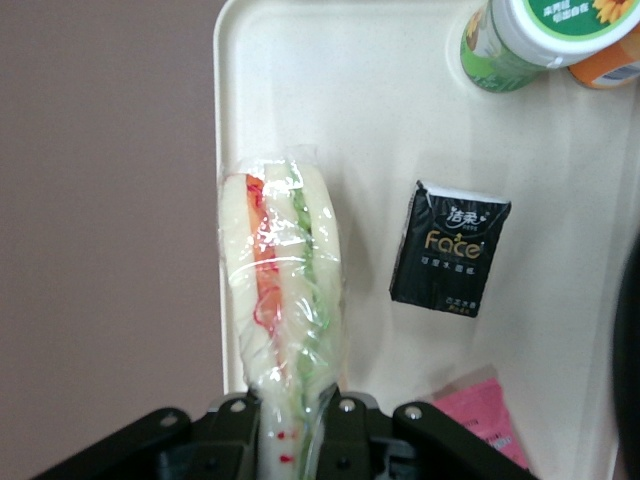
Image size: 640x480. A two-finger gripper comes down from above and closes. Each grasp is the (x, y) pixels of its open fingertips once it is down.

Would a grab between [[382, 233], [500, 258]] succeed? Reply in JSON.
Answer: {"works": true}

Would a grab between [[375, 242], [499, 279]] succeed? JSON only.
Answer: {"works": true}

